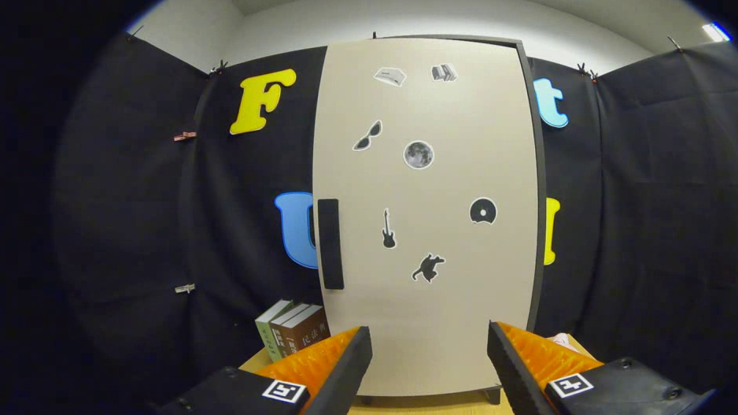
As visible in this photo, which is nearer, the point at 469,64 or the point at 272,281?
the point at 469,64

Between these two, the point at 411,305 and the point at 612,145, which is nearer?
the point at 411,305

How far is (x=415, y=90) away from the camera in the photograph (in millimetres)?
383

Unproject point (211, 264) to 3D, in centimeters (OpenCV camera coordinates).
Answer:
(-66.9, 24.8, 90.0)

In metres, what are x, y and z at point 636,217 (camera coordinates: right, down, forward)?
(0.970, 0.030, 0.567)

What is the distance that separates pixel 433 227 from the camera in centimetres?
37.8

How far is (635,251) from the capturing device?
1.824 ft

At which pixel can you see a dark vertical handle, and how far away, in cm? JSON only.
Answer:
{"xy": [331, 243], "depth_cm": 41.0}

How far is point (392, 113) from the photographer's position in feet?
1.290

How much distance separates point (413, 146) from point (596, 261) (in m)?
1.004

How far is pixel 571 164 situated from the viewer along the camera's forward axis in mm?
785

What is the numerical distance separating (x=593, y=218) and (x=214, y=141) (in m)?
1.631

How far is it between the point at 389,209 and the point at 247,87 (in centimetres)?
103.0

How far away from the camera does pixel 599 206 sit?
73.6 centimetres

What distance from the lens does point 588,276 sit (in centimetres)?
74.6

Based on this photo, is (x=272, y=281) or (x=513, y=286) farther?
(x=272, y=281)

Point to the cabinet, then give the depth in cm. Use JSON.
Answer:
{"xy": [425, 215], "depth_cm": 38.1}

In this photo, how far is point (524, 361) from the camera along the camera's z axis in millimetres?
83

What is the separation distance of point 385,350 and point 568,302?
35.50 inches
